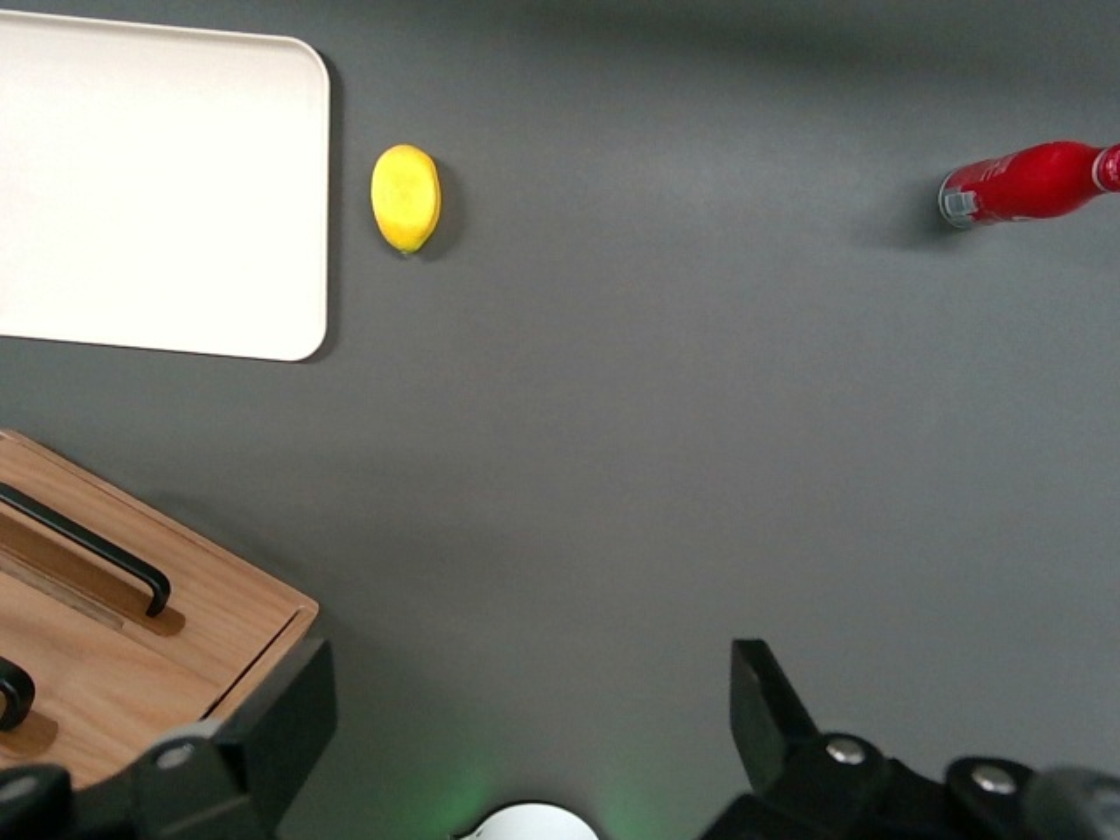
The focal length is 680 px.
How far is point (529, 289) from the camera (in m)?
0.602
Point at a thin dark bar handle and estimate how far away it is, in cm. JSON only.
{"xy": [48, 517], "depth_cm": 51.2}
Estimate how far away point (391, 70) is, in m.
0.564
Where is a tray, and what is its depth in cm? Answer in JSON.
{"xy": [165, 147], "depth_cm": 57.7}
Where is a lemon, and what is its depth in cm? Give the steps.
Location: (406, 179)
Edge pixels: (406, 144), (406, 252)
Span in pixels = 252 - 144 = 108 px
Physical span ≈ 8.6 cm
Depth = focal length · physical span / span in pixels = 680 · 8.6 / 108 = 54.1 cm
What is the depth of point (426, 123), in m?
0.573
